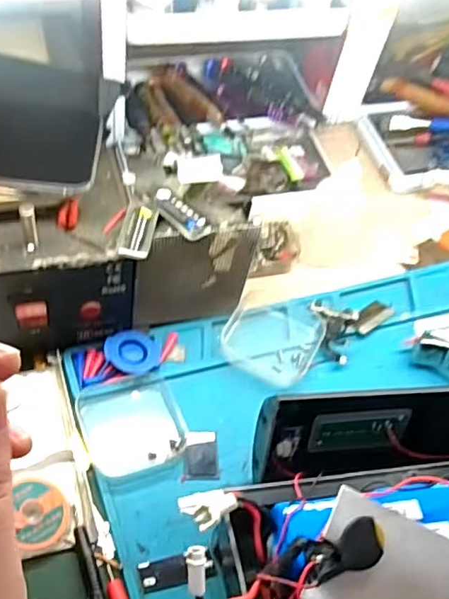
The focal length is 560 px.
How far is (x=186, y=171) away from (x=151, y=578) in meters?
0.34

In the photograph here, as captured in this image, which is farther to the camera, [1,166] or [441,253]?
[441,253]

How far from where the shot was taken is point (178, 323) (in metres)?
0.40

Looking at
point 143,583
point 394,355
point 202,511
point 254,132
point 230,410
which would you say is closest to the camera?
point 202,511

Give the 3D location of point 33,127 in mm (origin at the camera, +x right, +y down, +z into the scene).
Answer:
(-143, -123, 432)

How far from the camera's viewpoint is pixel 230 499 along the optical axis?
0.840 ft

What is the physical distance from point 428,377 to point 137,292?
0.699ft

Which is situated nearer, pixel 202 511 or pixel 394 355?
pixel 202 511

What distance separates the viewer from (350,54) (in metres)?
0.54

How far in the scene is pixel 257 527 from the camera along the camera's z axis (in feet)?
0.89

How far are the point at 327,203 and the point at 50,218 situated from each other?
205 mm

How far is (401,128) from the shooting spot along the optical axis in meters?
0.58

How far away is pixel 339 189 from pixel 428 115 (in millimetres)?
205

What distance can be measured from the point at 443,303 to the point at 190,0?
11.93 inches

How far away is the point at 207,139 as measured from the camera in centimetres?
53.0

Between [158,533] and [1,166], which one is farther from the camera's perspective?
[1,166]

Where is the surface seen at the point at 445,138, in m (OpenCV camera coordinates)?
(0.197, -0.138, 0.587)

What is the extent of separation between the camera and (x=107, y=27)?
45.1 cm

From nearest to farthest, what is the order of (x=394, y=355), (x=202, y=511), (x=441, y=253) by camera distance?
1. (x=202, y=511)
2. (x=394, y=355)
3. (x=441, y=253)

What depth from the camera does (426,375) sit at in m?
0.41

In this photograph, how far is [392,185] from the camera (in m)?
0.54

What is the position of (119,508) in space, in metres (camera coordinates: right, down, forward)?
(-0.062, 0.123, 0.310)

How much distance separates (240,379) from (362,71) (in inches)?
12.33
